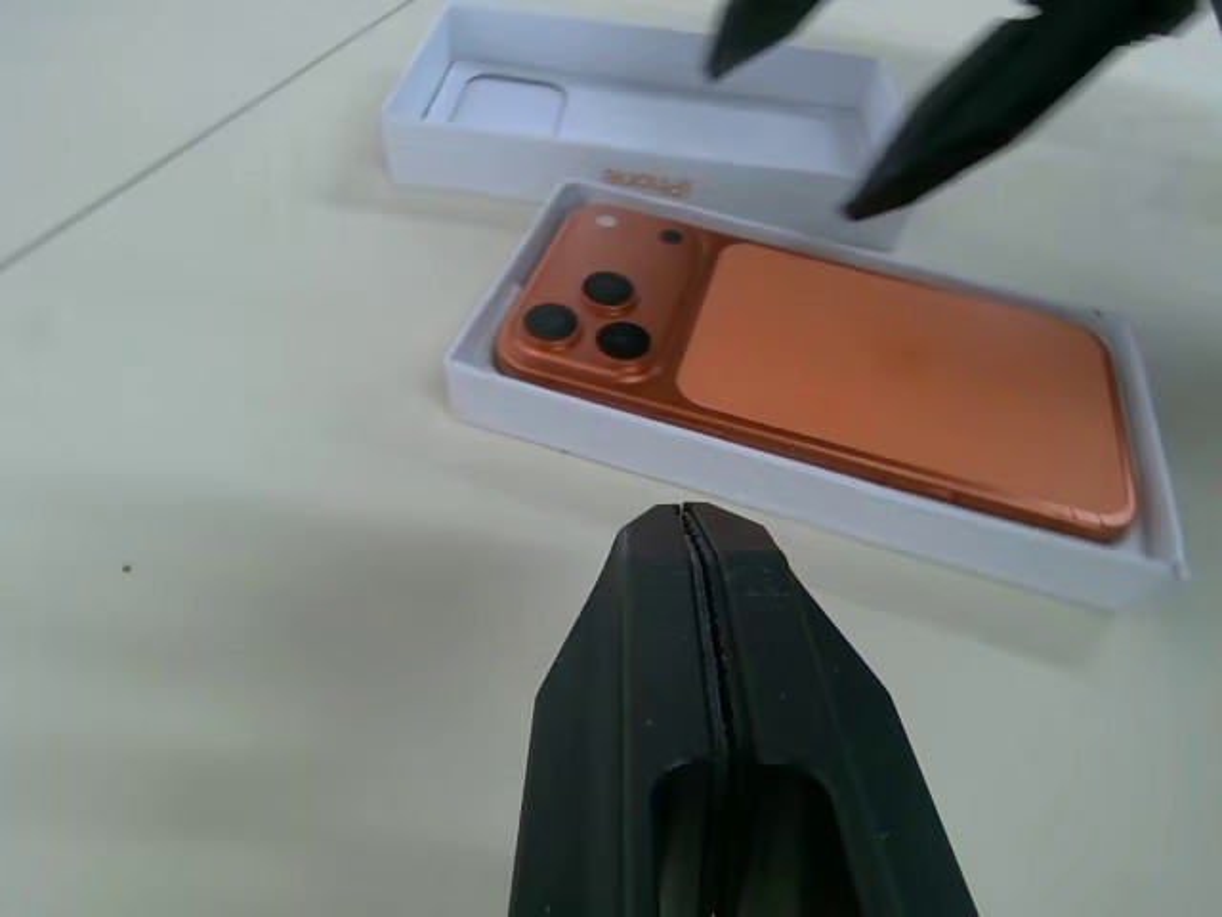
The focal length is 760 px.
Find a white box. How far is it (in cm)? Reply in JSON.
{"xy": [493, 394], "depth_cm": 18.5}
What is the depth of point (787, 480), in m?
0.18
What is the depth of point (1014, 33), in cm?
14.6
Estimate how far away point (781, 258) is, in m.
0.22
